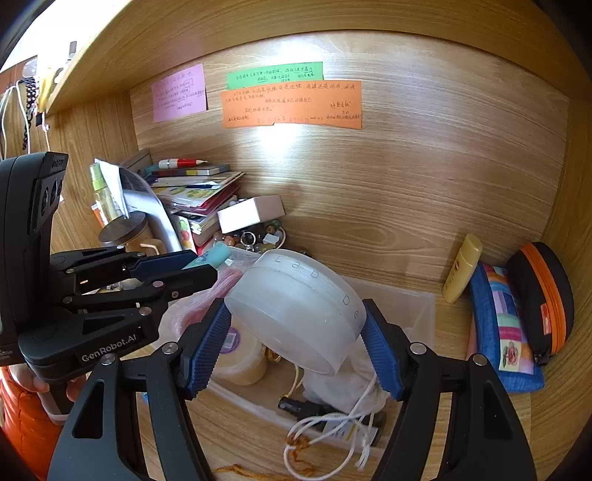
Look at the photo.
1. Work out how far the tape roll at [241, 355] is from the yellow tube at [462, 273].
[A] 13.6 cm
[B] 28.3 cm
B
2. How far is the bottle at [214, 255] from where the picture was taken?
[A] 96.7 cm
[B] 30.2 cm
[C] 16.9 cm
[D] 54.1 cm
C
3. Check whether the distance from the camera to the round frosted white jar at [296, 310] is below 3.5 cm.
[A] Yes
[B] No
B
4. Guess how far the bin at [422, 307] is from the lens.
[A] 9.9 cm
[B] 20.8 cm
B
5. Next, the distance between the bottle at [214, 255] and the bin at [422, 307].
[A] 20.9 cm
[B] 44.7 cm
A
6. the camera and the yellow tube at [462, 273] more than 10 cm apart?
[A] Yes
[B] No
A
